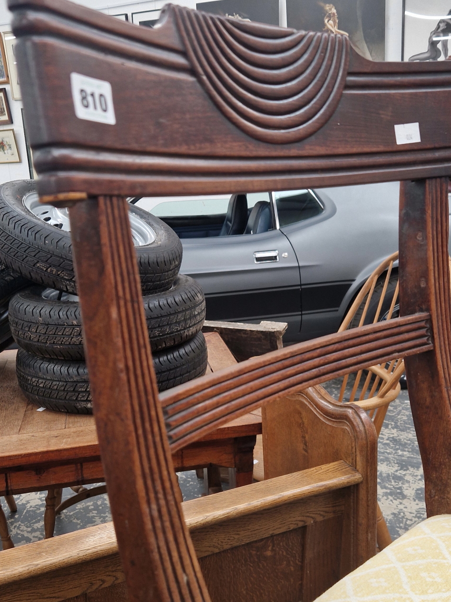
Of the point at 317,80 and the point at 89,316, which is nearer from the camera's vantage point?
the point at 89,316

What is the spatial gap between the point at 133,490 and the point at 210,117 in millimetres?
322

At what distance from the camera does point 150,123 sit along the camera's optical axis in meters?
0.48

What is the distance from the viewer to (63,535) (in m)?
0.82

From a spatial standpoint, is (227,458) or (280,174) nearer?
(280,174)

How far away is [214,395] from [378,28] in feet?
16.0

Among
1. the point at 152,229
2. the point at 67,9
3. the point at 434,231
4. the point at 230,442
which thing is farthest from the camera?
the point at 152,229

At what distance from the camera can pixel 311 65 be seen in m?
0.59

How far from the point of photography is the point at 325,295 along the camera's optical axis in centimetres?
299

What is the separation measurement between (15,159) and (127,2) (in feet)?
7.63

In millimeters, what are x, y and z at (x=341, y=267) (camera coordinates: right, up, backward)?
(600, 172, -2981)

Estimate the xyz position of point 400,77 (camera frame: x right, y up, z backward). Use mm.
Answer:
(200, 255, -663)

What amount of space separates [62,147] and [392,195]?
2.91 metres

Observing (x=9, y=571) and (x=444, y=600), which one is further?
(x=9, y=571)

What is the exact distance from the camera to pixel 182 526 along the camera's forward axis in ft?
1.64

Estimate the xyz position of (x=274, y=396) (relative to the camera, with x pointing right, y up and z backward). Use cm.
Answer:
(5, -10, -61)

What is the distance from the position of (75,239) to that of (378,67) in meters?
0.40

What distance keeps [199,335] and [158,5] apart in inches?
193

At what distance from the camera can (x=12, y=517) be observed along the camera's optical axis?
7.08 feet

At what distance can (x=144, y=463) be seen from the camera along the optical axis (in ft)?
1.57

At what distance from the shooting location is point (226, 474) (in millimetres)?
2190

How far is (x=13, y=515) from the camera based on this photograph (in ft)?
7.12

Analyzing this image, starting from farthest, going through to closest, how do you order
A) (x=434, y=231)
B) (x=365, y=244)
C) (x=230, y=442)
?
(x=365, y=244) → (x=230, y=442) → (x=434, y=231)
